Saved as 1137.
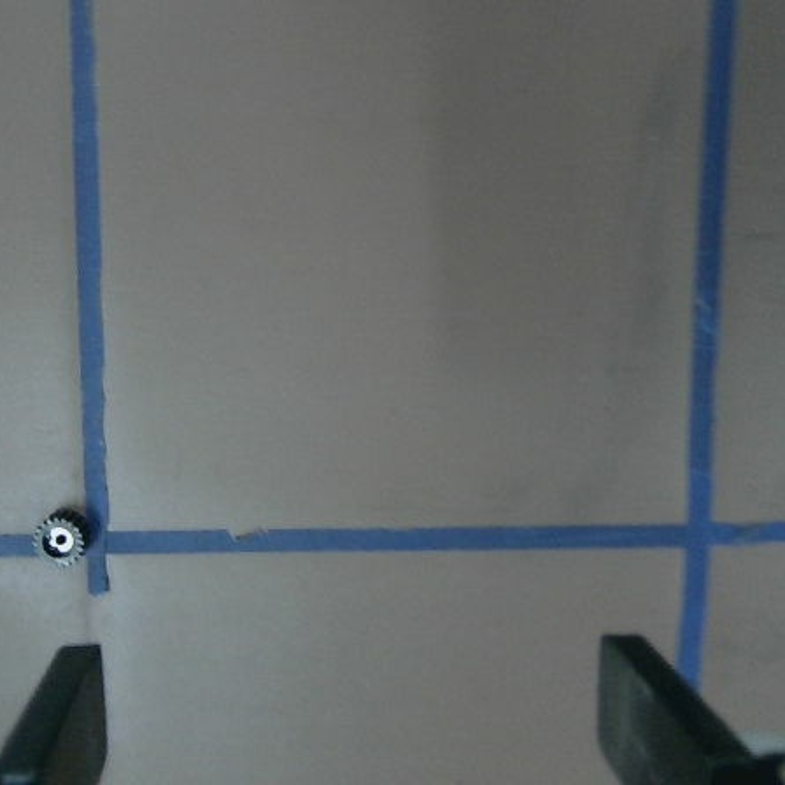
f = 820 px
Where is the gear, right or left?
Left.
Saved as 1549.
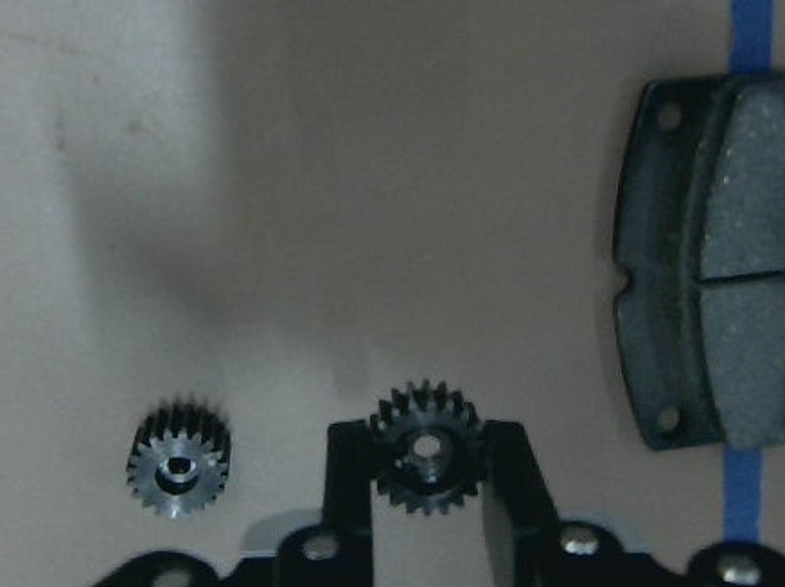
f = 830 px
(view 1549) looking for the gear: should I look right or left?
Left.
